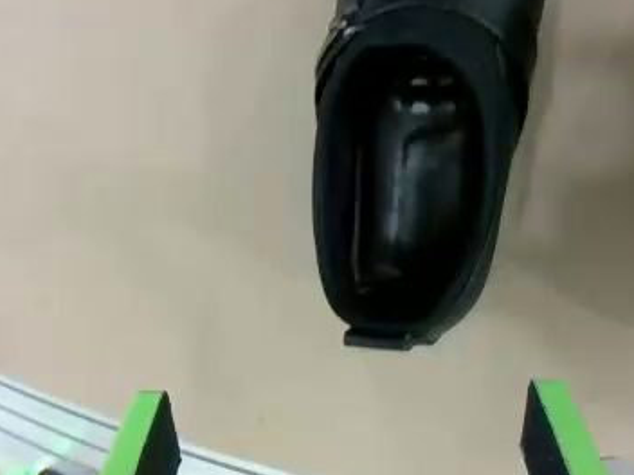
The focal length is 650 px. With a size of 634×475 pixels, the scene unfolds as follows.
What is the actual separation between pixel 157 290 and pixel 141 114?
10.0 cm

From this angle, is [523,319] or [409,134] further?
[523,319]

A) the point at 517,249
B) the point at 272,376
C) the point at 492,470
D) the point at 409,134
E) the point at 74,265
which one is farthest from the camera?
the point at 74,265

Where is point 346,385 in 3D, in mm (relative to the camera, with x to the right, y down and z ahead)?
(15, 79, 340)

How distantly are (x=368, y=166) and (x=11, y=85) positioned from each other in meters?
0.255

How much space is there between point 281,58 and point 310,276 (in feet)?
0.363

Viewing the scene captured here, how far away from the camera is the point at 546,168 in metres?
0.286

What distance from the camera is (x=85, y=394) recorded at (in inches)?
15.84

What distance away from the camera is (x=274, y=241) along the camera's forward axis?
336 millimetres

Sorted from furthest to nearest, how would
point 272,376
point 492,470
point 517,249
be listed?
point 272,376 → point 492,470 → point 517,249

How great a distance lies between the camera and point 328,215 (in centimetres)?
23.6

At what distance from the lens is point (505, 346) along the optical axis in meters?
0.309

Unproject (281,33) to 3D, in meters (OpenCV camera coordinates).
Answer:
(-0.018, -0.101, 0.312)

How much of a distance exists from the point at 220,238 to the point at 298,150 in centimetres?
6.5

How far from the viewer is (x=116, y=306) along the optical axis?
1.241ft

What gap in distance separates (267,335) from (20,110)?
8.14 inches

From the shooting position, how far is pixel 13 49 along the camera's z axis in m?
0.369

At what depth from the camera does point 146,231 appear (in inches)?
14.19

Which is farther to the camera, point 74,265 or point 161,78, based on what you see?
point 74,265

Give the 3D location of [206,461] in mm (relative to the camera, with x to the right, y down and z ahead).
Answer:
(-99, 199, 553)

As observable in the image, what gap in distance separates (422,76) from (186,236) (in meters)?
0.175

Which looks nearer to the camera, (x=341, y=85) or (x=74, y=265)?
(x=341, y=85)

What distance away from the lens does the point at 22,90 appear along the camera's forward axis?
1.220 ft
